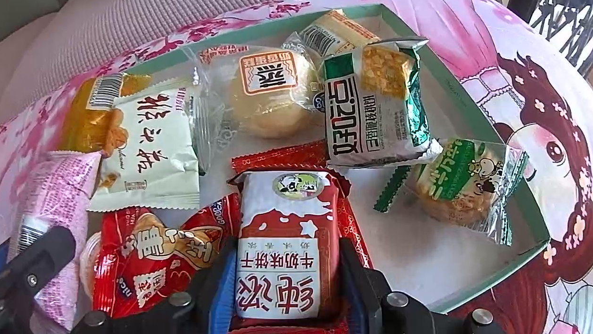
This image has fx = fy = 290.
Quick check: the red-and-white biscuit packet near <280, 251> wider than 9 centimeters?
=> no
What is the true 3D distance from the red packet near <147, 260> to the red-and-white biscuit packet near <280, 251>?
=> 5.9 centimeters
